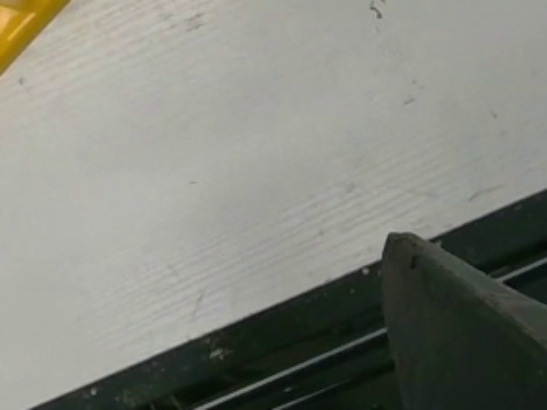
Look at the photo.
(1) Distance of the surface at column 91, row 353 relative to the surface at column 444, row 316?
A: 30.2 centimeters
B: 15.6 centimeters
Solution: A
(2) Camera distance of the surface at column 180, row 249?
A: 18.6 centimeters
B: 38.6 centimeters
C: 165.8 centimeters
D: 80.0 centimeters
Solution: B
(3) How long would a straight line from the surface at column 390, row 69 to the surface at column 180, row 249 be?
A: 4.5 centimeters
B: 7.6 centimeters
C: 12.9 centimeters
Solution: C
